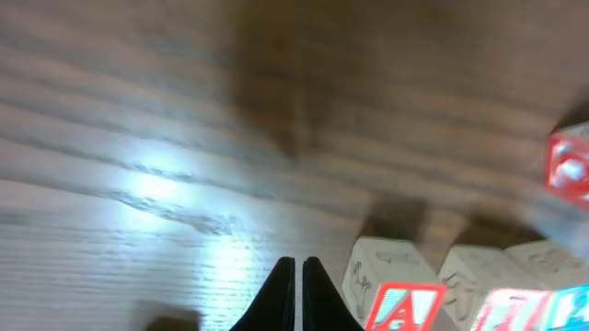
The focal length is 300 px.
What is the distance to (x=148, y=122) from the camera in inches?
4.30

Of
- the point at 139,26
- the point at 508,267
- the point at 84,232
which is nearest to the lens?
the point at 139,26

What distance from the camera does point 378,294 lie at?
11.7 cm

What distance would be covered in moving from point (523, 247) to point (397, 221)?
0.248 ft

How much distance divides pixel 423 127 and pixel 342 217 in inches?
2.07

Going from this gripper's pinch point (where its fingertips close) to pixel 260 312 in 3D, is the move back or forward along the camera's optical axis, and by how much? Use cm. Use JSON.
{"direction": "back", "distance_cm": 3.5}

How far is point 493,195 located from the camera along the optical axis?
0.144 meters

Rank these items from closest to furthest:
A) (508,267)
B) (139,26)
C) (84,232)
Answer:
(139,26), (84,232), (508,267)

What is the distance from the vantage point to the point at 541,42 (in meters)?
0.120

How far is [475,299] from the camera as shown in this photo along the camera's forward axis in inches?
5.12

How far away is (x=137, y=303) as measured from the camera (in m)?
0.137

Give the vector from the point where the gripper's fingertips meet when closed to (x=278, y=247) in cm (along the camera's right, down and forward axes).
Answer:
(-0.8, 0.4, 4.2)

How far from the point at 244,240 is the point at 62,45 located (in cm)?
9.7

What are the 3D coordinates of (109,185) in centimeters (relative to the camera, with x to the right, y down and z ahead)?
(-7.3, 0.8, 11.5)

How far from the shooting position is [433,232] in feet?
0.483

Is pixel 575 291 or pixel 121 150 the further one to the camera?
pixel 575 291

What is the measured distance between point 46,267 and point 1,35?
90 mm

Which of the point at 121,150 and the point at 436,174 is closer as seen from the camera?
the point at 121,150

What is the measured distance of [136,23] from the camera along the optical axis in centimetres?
9.7

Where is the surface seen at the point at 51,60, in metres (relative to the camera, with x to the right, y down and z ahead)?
(-0.081, -0.035, 0.098)

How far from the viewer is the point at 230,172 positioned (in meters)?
0.121

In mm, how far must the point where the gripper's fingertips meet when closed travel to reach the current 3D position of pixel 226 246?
49

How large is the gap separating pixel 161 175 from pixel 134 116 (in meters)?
0.024

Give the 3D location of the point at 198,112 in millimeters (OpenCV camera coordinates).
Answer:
(-37, -20, 111)

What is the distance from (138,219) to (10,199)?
0.149 feet

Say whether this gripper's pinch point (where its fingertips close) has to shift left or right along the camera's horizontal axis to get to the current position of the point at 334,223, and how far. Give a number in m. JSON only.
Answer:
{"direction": "right", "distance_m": 0.018}
